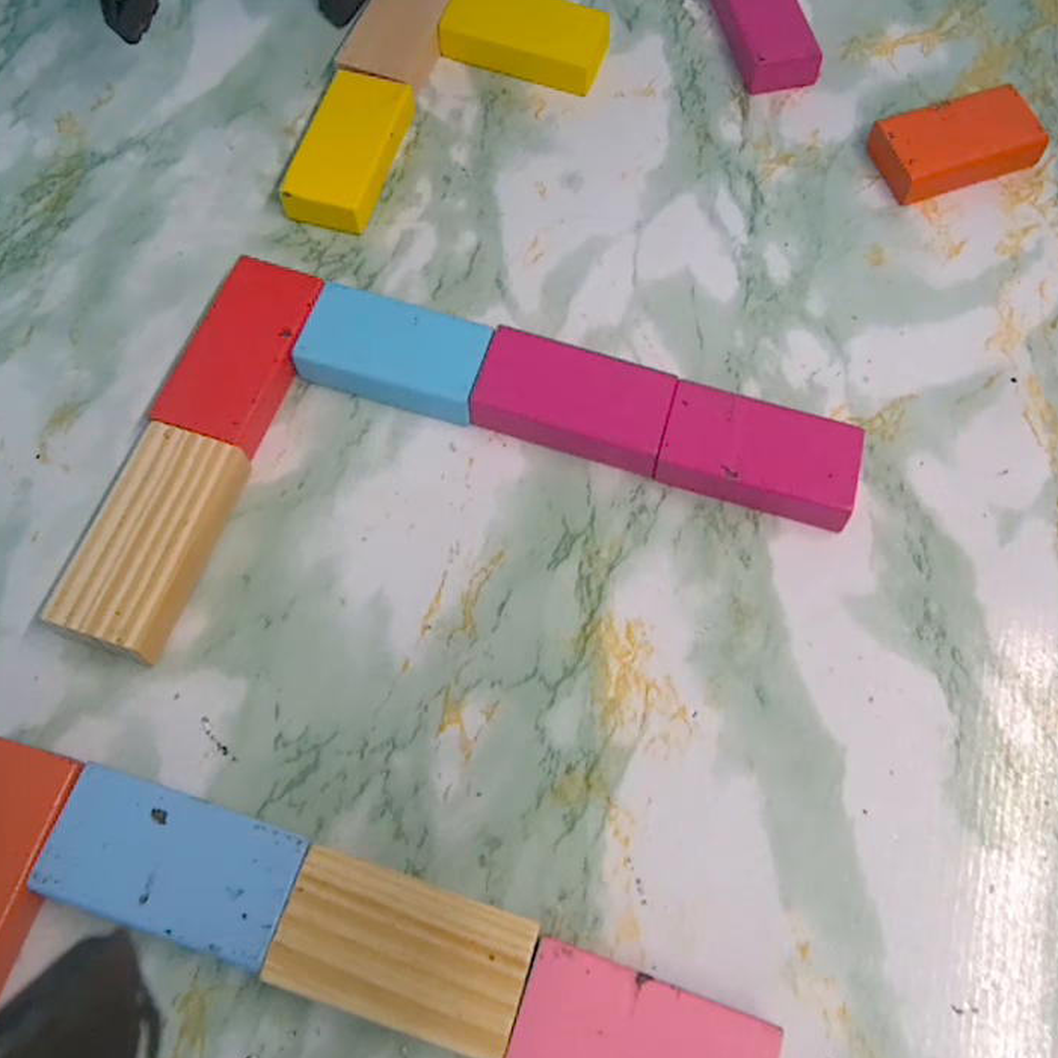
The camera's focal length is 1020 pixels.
Q: Tell me the width of the tan block at (133,574) in the real world.
A: About 0.033 meters.
Q: The yellow block at (516,33) and the red block at (224,391): which is further from the camera?
A: The yellow block.
Q: How much is the distance from the tan block at (133,574) to the yellow block at (516,33)?
A: About 0.229 meters.
Q: What's the distance from my viewpoint to the tan block at (133,574)?
A: About 0.279 meters.
